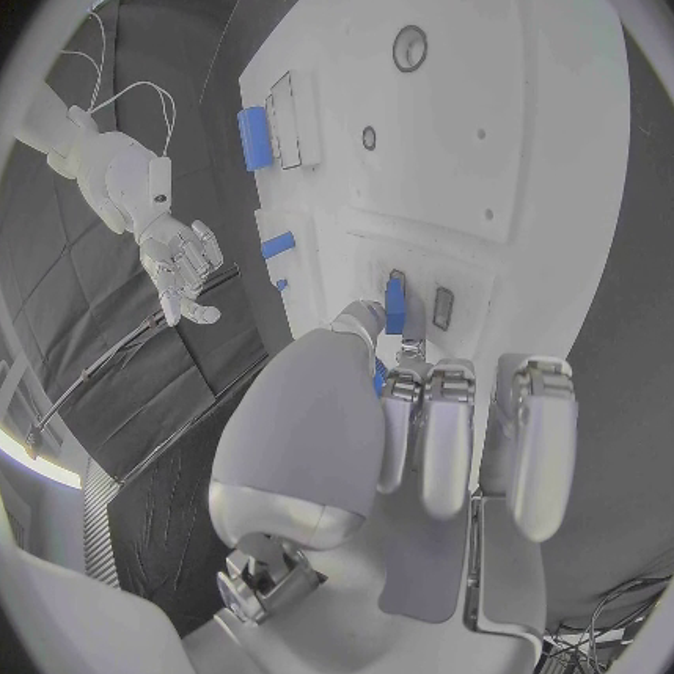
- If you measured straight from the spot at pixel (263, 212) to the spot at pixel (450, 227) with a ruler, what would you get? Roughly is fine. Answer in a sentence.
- distance from the spot at pixel (263, 212) to the spot at pixel (450, 227) is roughly 26 cm
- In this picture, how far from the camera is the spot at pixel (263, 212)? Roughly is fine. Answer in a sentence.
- From the look of it, the spot at pixel (263, 212) is 28 cm from the camera.
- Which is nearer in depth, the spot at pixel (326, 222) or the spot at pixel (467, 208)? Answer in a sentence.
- Between the spot at pixel (467, 208) and the spot at pixel (326, 222), the nearer to the camera turns out to be the spot at pixel (467, 208).
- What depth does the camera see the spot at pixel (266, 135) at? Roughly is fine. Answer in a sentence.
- Measured from the camera, the spot at pixel (266, 135) is 20 cm away.
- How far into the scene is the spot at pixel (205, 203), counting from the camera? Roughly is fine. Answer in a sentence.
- The distance from the camera to the spot at pixel (205, 203) is 82 cm.
